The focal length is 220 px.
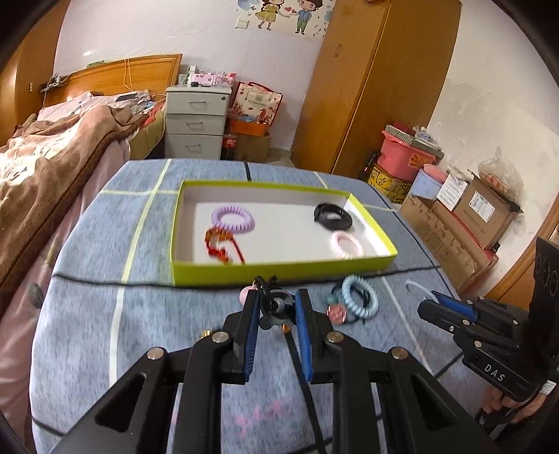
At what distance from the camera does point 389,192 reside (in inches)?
40.76

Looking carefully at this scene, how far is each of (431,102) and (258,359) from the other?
4.926ft

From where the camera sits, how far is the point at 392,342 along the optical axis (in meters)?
0.192

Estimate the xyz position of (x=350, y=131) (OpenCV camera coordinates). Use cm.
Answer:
(38.3, -56.8, 96.6)

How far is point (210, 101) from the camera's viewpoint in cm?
101.2

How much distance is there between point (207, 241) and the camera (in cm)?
22.5

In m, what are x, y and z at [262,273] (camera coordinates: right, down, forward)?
(-0.013, 0.031, 0.200)

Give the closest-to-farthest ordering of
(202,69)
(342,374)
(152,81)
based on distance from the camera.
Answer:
1. (342,374)
2. (152,81)
3. (202,69)

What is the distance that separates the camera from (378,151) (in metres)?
1.043

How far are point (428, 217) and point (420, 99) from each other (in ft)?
2.646

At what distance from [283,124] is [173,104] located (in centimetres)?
96.4

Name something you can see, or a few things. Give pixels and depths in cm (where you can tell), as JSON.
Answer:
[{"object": "black hair tie", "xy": [274, 307]}, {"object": "green tray", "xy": [279, 275]}, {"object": "blanket", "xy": [139, 331], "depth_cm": 14.3}]

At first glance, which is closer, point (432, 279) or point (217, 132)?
point (432, 279)

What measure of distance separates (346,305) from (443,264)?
614 mm

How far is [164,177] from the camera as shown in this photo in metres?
0.316

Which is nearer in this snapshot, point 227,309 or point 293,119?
point 227,309

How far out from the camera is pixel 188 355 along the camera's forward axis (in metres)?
0.071

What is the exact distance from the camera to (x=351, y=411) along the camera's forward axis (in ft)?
0.140
